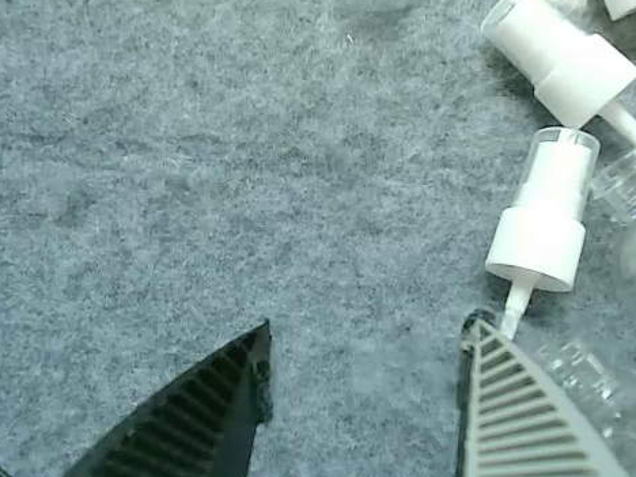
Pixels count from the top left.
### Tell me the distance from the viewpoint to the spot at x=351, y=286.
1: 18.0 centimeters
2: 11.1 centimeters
1

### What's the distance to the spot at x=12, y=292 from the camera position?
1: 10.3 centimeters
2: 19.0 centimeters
2

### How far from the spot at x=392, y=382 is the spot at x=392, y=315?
1.9 centimeters

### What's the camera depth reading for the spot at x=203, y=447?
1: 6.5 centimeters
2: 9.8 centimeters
2

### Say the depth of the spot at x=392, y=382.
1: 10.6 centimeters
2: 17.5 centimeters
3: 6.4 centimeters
2

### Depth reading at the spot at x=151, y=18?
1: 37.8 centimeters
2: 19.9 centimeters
2

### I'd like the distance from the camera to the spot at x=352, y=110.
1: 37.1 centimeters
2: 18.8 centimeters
2

